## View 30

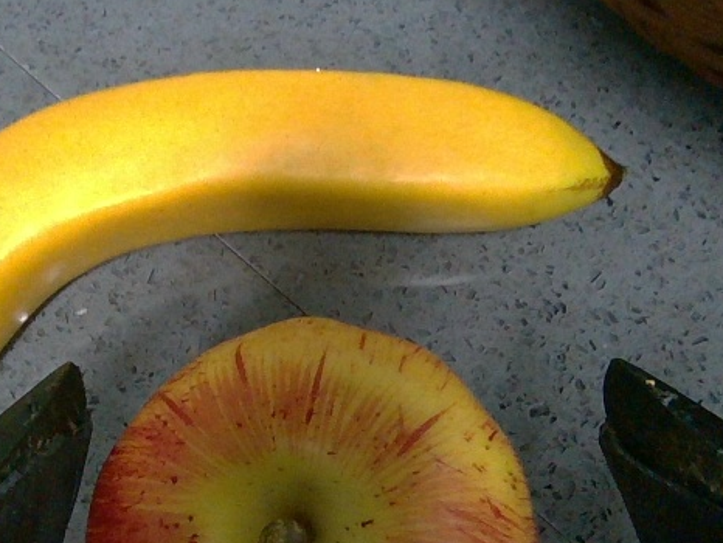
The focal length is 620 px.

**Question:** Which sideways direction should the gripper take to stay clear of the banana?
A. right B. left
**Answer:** A

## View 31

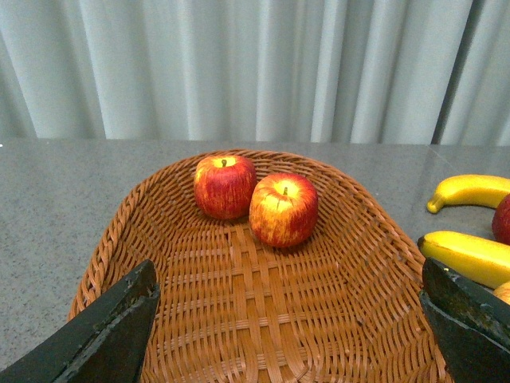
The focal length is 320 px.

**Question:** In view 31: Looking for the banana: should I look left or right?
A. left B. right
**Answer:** B

